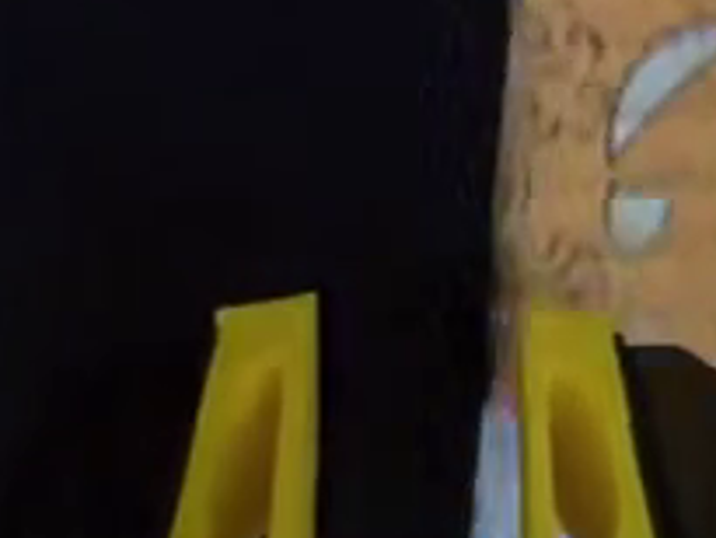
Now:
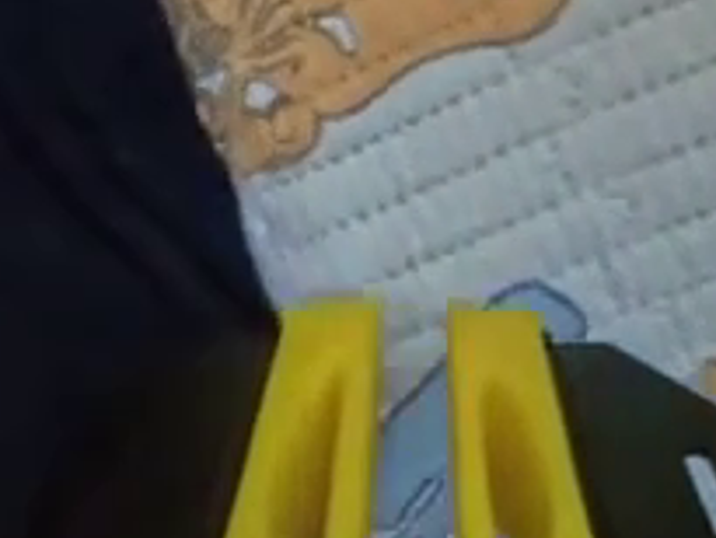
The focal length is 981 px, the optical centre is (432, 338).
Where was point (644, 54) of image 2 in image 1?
out of view
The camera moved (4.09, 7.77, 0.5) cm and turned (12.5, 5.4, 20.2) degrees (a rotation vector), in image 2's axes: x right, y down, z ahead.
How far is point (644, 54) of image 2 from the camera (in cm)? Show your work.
Match in image 1: out of view, so can't triangulate
Depth ≈ 15.3 cm
